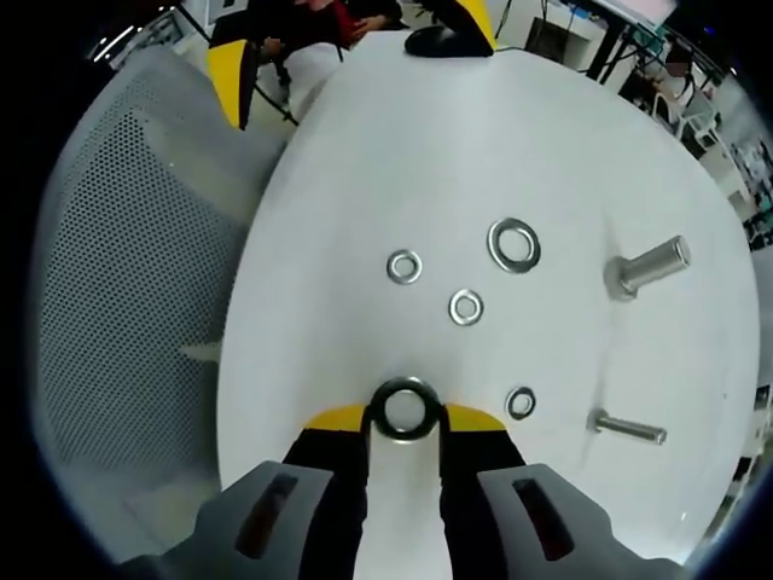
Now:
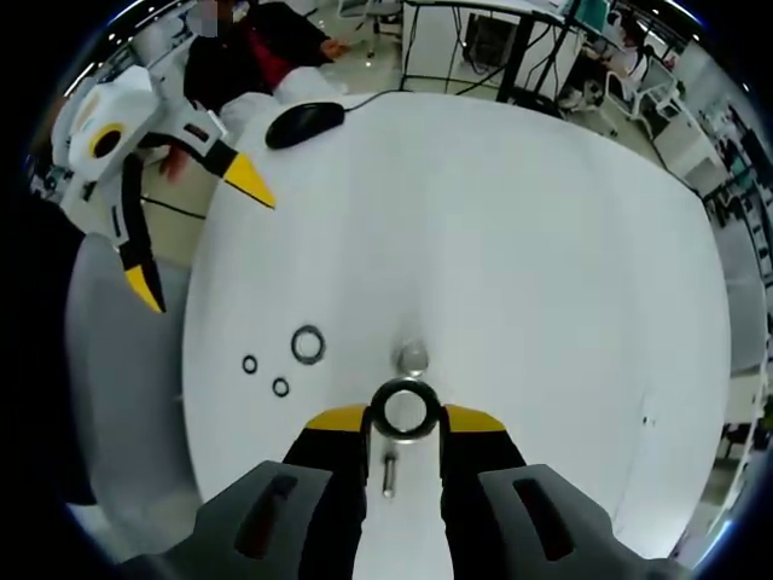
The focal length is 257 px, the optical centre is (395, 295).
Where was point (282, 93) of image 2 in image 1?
[358, 50]
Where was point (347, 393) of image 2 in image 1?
[563, 319]
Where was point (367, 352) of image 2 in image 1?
[582, 266]
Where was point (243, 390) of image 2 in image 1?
[380, 314]
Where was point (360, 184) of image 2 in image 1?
[530, 105]
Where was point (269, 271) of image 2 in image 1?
[440, 148]
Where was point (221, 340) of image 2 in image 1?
[341, 226]
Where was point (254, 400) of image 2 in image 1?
[403, 332]
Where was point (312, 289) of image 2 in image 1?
[508, 179]
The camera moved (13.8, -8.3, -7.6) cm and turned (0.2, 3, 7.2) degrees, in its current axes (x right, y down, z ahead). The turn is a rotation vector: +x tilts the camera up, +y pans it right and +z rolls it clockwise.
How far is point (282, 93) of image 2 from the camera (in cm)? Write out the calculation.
Same point in image 1: (358, 50)
Lens distortion: too large to triangulate
Depth by eye ≈ 59.8 cm
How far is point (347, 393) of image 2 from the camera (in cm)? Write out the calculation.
Same point in image 1: (563, 319)
Lens distortion: too large to triangulate
Depth by eye ≈ 21.1 cm
